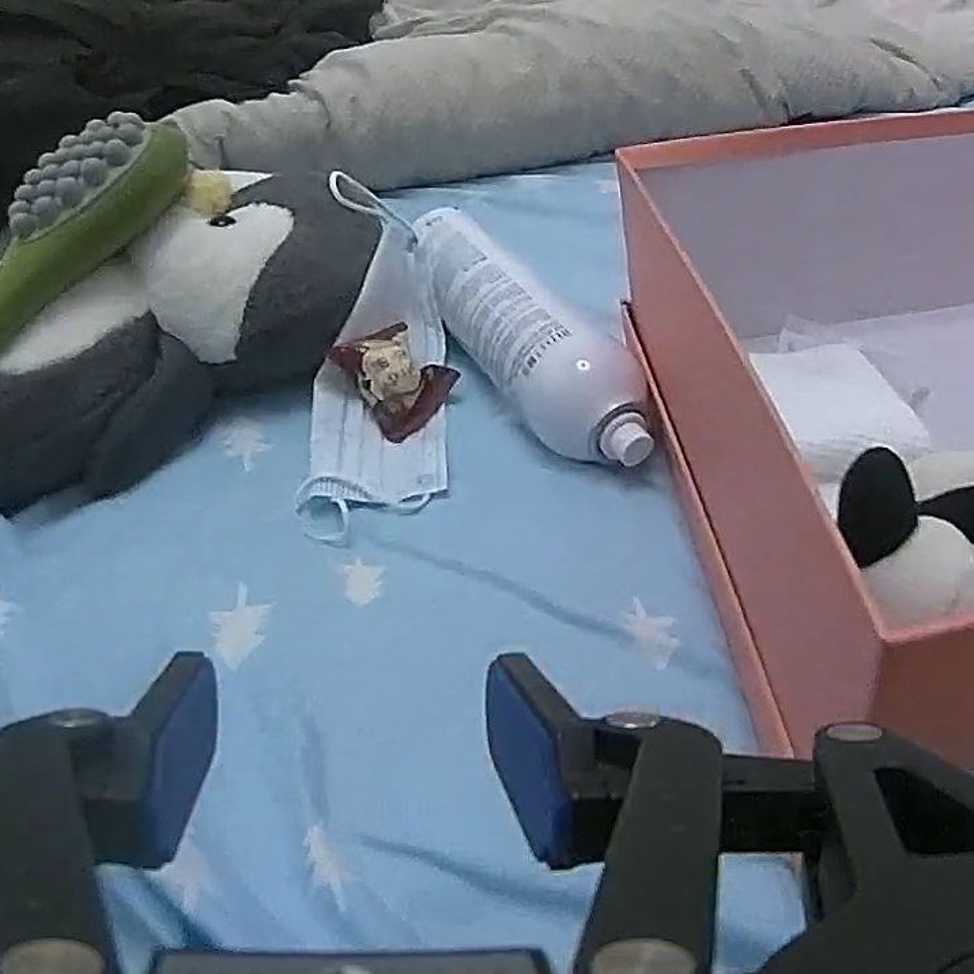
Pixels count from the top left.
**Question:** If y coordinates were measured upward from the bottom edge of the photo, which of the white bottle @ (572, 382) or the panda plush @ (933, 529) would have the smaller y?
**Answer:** the panda plush

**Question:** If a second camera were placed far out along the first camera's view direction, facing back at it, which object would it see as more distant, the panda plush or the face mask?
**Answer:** the panda plush

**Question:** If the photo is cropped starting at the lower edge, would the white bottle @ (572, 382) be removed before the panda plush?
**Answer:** no

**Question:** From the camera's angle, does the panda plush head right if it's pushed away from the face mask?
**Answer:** yes

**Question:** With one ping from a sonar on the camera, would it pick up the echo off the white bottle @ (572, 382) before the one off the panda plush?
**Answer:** no

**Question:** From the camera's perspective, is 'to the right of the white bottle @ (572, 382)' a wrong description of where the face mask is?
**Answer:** yes

